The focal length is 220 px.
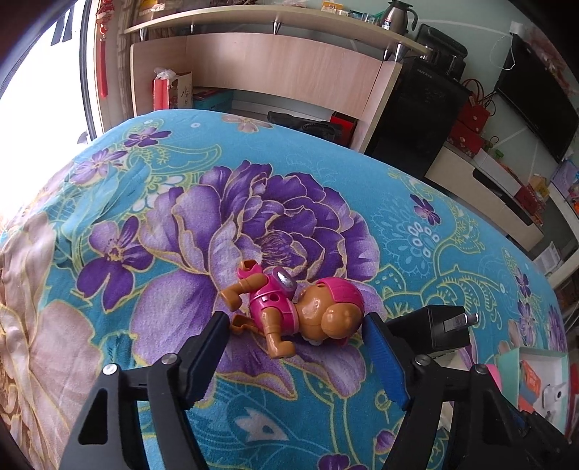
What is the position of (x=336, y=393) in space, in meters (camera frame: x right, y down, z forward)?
(0.025, 0.081, 0.110)

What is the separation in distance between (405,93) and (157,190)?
3.658 ft

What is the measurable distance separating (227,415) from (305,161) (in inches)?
9.63

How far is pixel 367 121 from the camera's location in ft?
2.589

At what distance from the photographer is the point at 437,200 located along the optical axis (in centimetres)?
25.1

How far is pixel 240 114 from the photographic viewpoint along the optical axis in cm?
126.4

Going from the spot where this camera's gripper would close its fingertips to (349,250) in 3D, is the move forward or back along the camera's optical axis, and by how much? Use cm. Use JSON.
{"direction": "forward", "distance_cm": 4.4}

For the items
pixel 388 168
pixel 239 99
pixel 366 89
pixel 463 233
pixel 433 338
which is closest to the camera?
pixel 433 338

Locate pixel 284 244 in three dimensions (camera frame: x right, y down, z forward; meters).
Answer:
(-0.007, -0.007, 0.164)

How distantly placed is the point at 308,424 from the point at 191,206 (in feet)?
0.574

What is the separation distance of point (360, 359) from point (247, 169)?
0.638ft

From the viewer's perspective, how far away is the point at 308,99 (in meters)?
1.053

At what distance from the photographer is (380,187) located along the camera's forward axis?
0.233 meters

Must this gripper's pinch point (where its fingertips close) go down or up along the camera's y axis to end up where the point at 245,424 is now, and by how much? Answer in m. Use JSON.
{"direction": "down", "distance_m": 0.054}

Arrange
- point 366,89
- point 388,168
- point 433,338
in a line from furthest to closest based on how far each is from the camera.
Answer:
point 366,89 → point 388,168 → point 433,338

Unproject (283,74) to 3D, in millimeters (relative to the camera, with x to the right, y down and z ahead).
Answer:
(-58, -1018, 948)

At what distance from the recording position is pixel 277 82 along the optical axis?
0.996m

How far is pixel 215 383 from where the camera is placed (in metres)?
0.100

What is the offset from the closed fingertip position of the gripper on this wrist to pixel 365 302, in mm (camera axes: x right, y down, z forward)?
(51, -1, 19)

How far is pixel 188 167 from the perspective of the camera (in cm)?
19.2

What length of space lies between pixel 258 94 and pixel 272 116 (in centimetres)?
42.6

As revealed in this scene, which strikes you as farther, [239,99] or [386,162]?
[239,99]

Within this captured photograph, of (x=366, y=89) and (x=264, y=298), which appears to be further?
(x=366, y=89)

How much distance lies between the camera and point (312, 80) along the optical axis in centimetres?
94.7

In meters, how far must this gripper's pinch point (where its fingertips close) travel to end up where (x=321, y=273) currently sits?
0.040

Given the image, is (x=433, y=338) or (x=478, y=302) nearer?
(x=433, y=338)

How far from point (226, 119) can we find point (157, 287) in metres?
0.260
